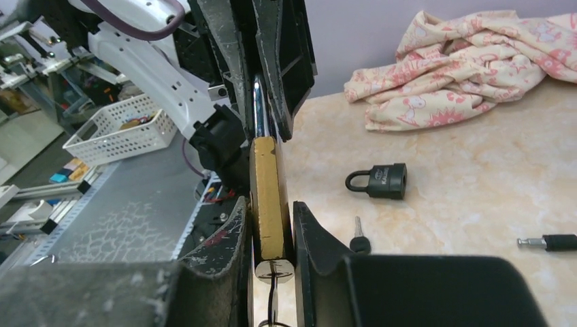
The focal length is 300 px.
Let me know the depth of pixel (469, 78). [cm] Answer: 47.0 cm
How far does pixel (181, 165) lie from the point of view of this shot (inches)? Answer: 26.9 in
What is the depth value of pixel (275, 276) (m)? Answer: 0.112 m
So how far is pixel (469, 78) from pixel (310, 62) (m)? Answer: 0.394 m
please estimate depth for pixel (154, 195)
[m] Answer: 0.630 m
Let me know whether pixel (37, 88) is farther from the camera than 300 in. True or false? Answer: false
